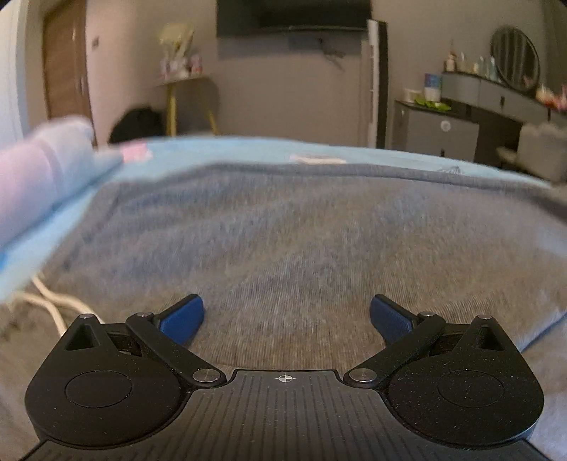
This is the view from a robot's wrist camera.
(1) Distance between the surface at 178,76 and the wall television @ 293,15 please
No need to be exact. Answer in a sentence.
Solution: The segment joining the surface at 178,76 and the wall television @ 293,15 has a length of 30 inches.
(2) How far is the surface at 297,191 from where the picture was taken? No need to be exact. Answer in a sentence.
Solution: The depth of the surface at 297,191 is 10 inches.
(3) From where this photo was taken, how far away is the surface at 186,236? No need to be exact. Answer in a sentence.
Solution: Looking through the camera, the surface at 186,236 is about 8 inches away.
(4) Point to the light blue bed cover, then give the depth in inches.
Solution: 226,151, 16 inches
